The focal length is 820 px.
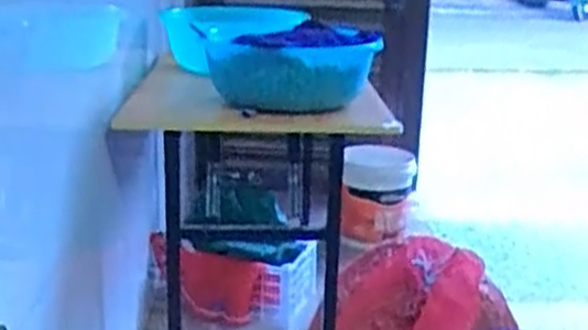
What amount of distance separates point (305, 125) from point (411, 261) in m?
0.681

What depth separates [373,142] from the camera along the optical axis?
105.29 inches

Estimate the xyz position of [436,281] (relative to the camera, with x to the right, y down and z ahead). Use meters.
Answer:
(0.372, 0.303, 2.139)

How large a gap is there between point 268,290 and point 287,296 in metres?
0.100

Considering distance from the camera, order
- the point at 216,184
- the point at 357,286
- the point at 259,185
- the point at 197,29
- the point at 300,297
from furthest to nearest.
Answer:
the point at 300,297 > the point at 357,286 > the point at 259,185 > the point at 216,184 > the point at 197,29

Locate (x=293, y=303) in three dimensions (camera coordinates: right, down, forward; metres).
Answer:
(-0.002, 0.418, 2.475)

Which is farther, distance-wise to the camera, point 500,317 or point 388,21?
point 388,21

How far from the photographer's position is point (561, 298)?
8.515 ft

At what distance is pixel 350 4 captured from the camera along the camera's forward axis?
2511mm

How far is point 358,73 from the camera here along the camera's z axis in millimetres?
1602

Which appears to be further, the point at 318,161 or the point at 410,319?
the point at 410,319

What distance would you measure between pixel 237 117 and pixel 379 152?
106.4cm

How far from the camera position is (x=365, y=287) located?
7.376 ft

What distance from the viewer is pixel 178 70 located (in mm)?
2062

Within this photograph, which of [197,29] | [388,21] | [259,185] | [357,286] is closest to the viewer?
[197,29]

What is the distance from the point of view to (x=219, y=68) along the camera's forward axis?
65.26 inches

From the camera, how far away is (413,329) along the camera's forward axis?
2.158 m

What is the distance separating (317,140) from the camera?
178.7cm

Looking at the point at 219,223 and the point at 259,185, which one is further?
the point at 259,185

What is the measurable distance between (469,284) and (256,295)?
639 millimetres

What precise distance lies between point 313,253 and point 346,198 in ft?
1.487

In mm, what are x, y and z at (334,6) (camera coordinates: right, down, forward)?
(123, -485, 2518)

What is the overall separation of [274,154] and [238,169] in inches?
6.26
